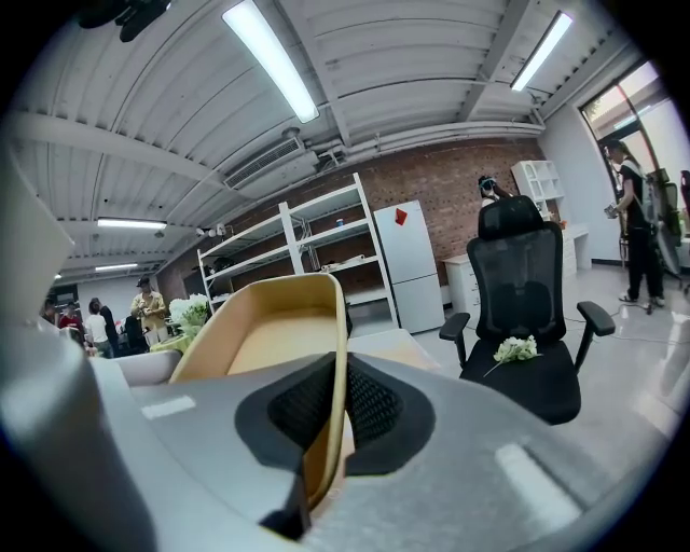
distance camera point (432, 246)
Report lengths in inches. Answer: 82.2 in, roughly.
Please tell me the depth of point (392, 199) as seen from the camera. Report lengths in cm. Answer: I'd estimate 216.0 cm.
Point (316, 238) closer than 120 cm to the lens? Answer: No.
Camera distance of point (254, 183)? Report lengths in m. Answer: 2.054 m from the camera.
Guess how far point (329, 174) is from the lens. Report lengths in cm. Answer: Around 232.3 cm.
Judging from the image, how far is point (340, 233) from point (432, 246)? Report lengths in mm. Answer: Around 1302 mm, point to point.
